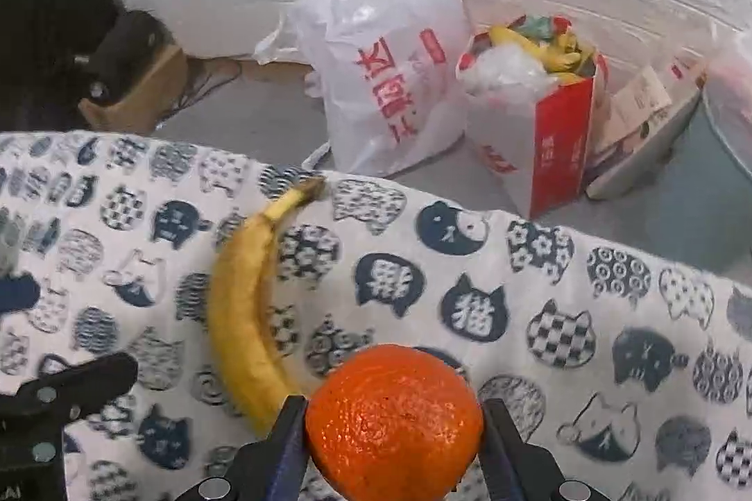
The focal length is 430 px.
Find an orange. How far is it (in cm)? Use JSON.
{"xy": [395, 430], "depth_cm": 9.4}
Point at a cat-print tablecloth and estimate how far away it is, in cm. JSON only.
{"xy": [619, 354], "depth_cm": 20.9}
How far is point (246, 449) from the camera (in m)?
0.090
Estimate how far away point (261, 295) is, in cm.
22.2
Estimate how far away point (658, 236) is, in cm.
60.2
